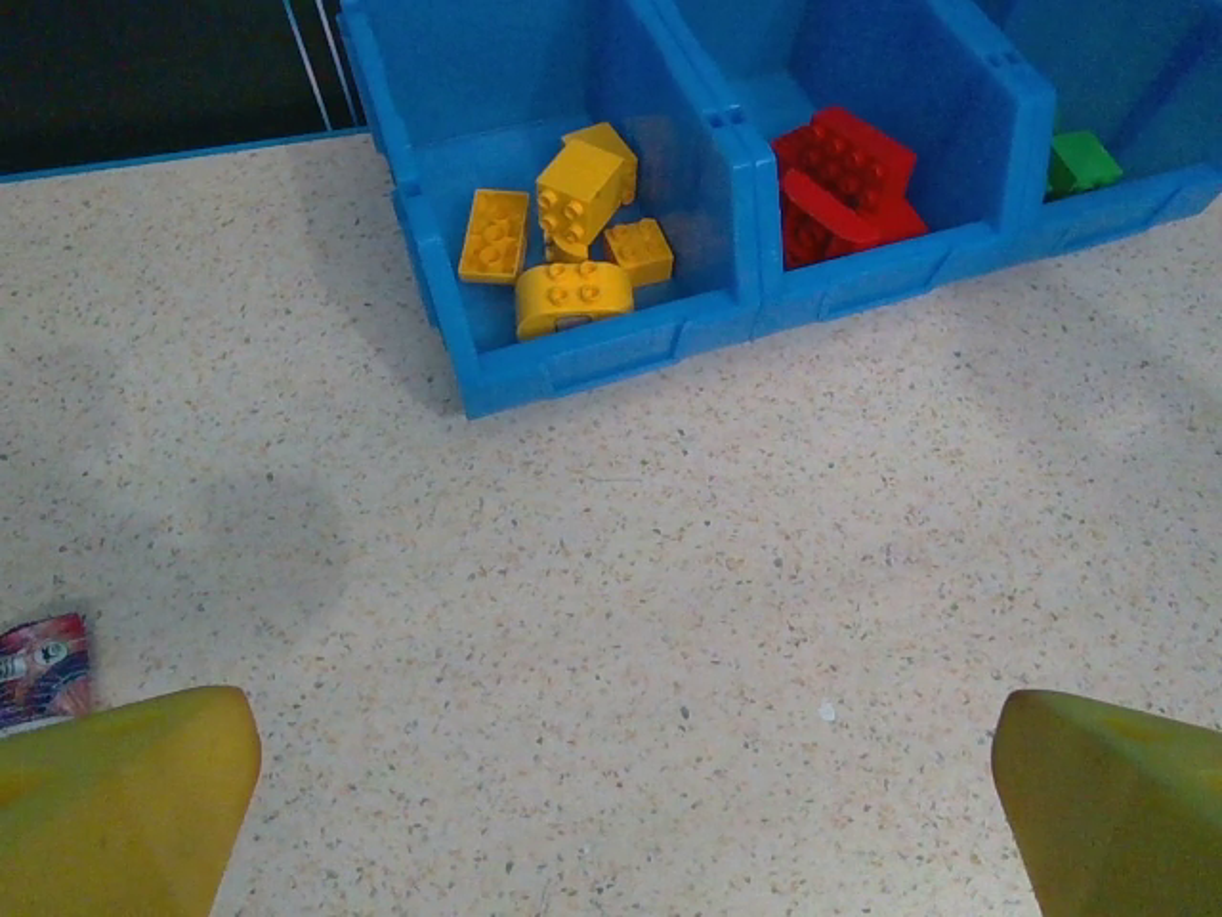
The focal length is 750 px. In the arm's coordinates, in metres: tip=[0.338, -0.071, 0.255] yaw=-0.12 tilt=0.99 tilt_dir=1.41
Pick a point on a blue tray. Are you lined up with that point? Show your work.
Blue tray: at (472, 85)
Going straight down, the gripper lands at: (588, 831)
Error right in the image ≈ -0.081 m
Error up in the image ≈ 0.398 m
Image right, in the arm's axes = (cos(yaw), sin(yaw)) = (cos(-0.12), sin(-0.12)) = (0.993, -0.120)
Image up, in the arm's axes = (-sin(yaw), cos(yaw)) = (0.120, 0.993)
Move = error right * image right + error up * image up = -0.081 * (0.993, -0.120) + 0.398 * (0.120, 0.993) = (-0.033, 0.405) m
New position = tip + move = (0.338, -0.071) + (-0.033, 0.405) = (0.305, 0.334) m
Distance to move = sqrt((-0.033)^2 + 0.405^2) = 0.406 m
Lined up (within 0.02 m)? 0.406 >= 0.02, so no
